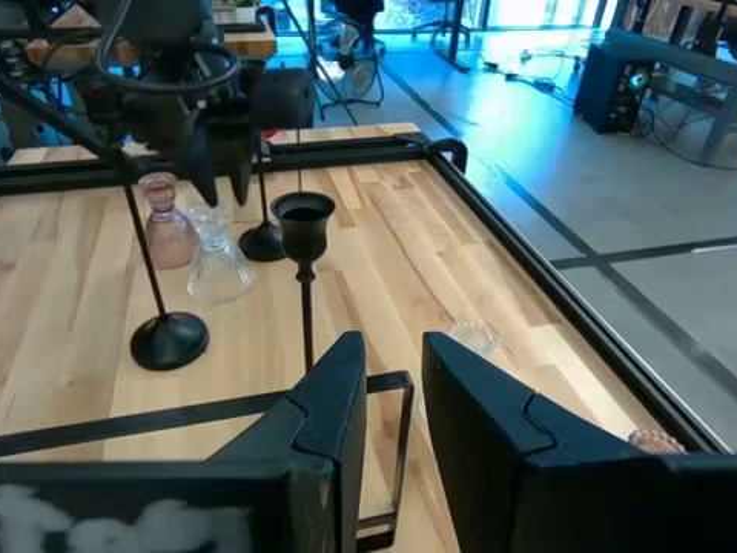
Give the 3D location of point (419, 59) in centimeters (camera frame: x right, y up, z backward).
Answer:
(51.5, 218.6, -508.7)

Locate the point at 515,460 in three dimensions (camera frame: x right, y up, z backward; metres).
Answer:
(0.019, -0.024, -0.066)

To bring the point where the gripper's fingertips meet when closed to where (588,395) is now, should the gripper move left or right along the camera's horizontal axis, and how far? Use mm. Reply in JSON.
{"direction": "right", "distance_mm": 205}

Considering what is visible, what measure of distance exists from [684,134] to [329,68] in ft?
8.36

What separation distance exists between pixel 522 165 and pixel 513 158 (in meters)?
0.09

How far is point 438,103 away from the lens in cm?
398.2

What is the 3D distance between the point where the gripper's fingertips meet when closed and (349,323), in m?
0.45

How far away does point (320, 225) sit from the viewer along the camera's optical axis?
0.867 feet

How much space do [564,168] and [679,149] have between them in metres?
0.96

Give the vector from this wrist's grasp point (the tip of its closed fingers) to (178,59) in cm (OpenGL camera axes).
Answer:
(-13.9, 17.0, -23.5)

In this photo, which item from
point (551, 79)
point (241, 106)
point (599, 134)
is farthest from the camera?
point (551, 79)

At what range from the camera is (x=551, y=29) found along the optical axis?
5.21m

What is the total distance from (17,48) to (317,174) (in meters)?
1.46

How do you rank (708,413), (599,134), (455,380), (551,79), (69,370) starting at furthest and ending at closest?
(551,79)
(599,134)
(708,413)
(69,370)
(455,380)

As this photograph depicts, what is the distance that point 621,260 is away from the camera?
2.30 metres

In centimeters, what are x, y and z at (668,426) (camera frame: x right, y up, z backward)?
(27.1, -13.5, -45.9)

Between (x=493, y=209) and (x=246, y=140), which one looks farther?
(x=493, y=209)

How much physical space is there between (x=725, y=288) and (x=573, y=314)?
205.2 cm

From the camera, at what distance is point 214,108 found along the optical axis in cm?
40.0

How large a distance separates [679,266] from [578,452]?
8.574ft

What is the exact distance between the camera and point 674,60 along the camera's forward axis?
10.436 feet

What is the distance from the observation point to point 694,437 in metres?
0.44

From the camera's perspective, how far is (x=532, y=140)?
11.226ft

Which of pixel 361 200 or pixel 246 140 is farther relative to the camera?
pixel 361 200

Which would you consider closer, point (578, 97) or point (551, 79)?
point (578, 97)

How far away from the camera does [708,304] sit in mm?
2066

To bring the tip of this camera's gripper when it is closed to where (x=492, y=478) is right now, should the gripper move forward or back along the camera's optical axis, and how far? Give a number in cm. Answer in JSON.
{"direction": "back", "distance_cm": 3.7}
